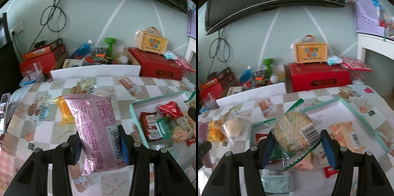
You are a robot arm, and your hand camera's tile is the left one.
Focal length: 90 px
How much greater is the camera distance to point (83, 28) than to the red box seen at (157, 63) in centimetres?
Answer:
~9.1 cm
Could you tell me how far apart the orange-yellow packet seen at (65, 111) and the red packet seen at (170, 111) really are in centimetres?
Answer:
~27.0 cm
closer to camera: the red packet seen at (170, 111) or the pink snack packet seen at (91, 120)?
Answer:
The pink snack packet
I'd like the distance from the camera to the orange-yellow packet seen at (65, 111). (in centimetres)
Answer:
~21.2 cm
Give me the depth of point (148, 94). (in centimetres)
Answer:
~29.1 cm
Can you tell if point (141, 139) is more than 44 cm away from the camera? (yes/no)
Answer:
No
Tell me by how much point (123, 76) is farther from the camera than point (20, 108). (in centimetres)
Answer:
~11.3 cm
